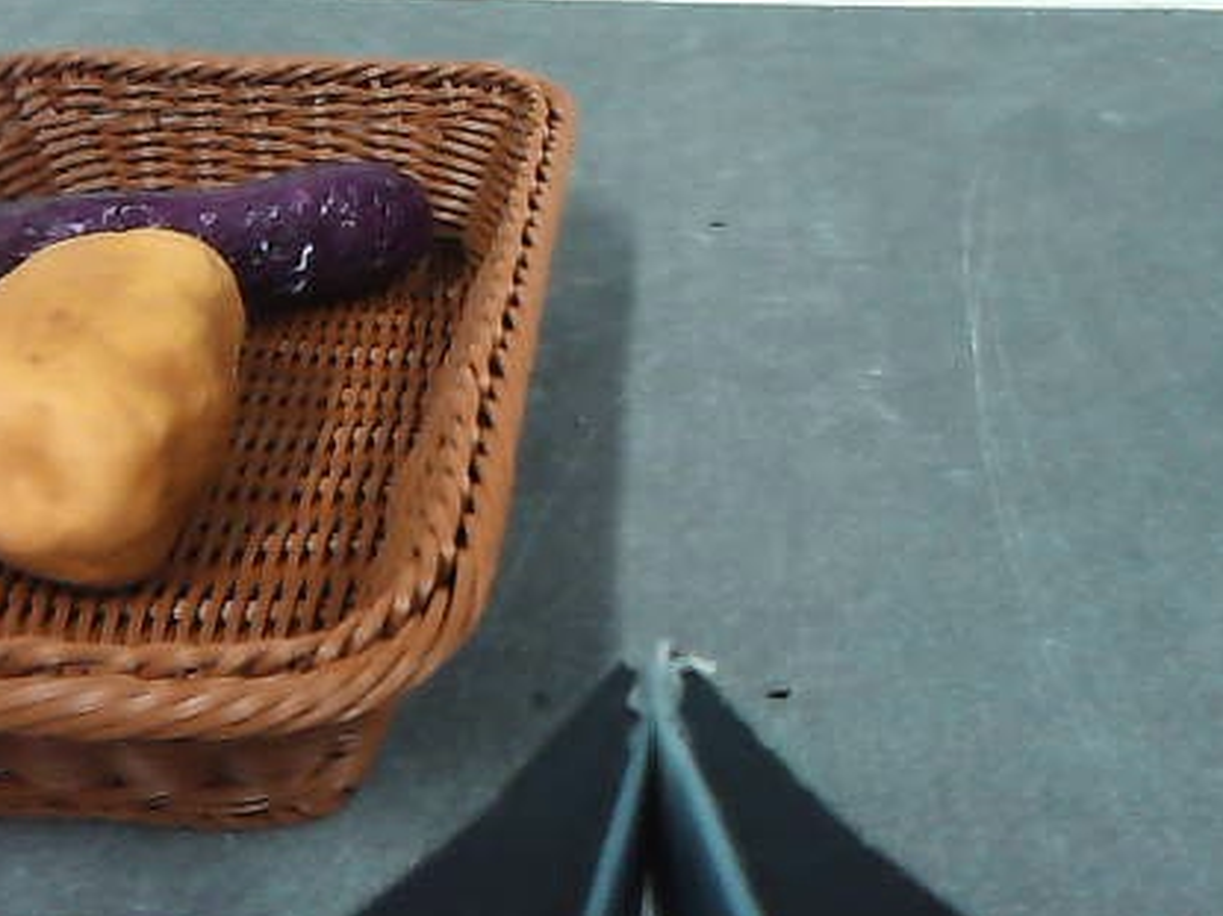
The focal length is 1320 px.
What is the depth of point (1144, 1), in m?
0.733
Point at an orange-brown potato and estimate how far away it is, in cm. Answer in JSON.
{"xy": [86, 396], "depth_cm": 26.8}
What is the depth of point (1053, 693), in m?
0.298
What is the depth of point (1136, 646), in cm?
31.3
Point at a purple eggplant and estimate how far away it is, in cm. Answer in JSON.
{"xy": [322, 231], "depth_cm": 37.4}
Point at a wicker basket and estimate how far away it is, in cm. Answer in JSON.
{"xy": [210, 696], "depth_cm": 20.5}
